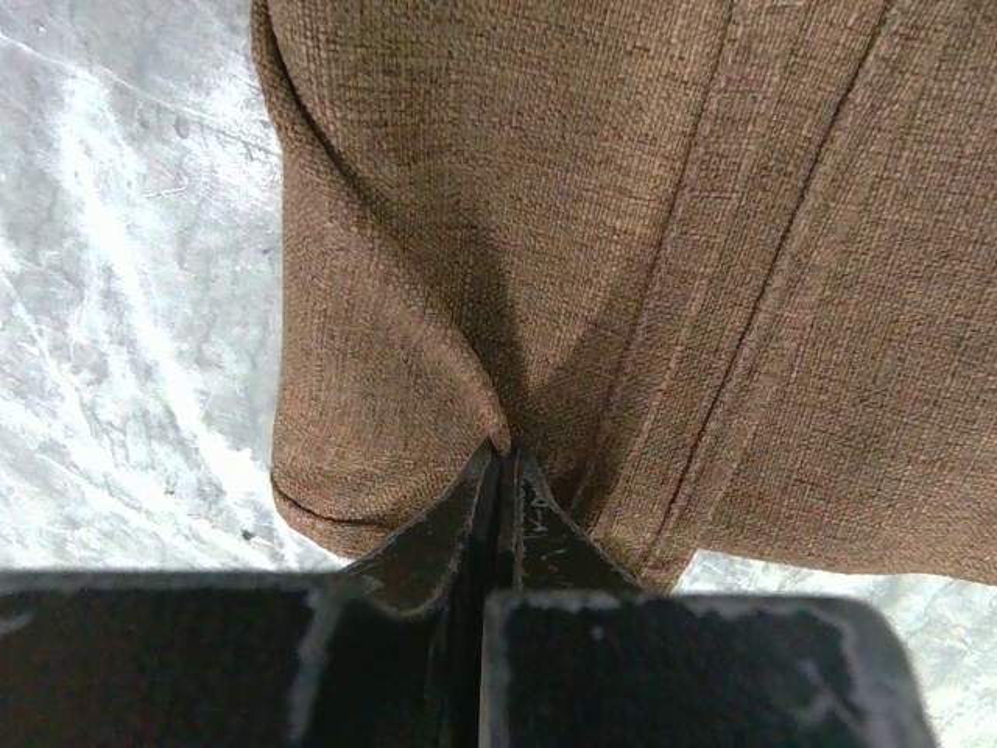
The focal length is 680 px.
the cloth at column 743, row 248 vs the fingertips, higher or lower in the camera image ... higher
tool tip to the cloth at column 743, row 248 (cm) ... 6.7
